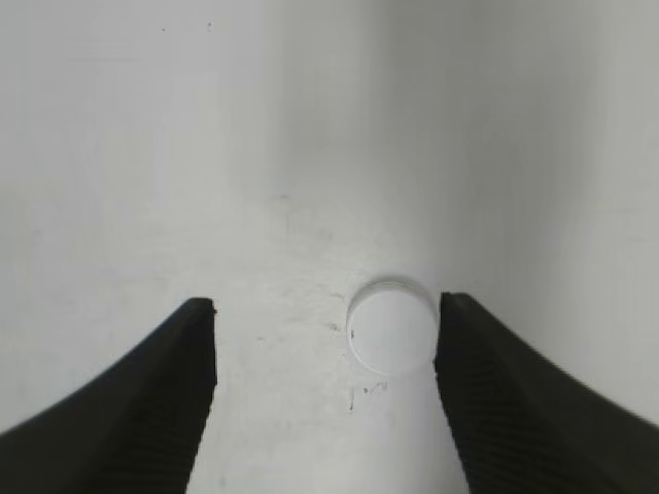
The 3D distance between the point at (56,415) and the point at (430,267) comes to 17.0cm.
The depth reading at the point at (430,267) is 22.1cm.
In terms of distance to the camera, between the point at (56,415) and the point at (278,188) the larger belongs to the point at (278,188).
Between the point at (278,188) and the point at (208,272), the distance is 5.1cm.
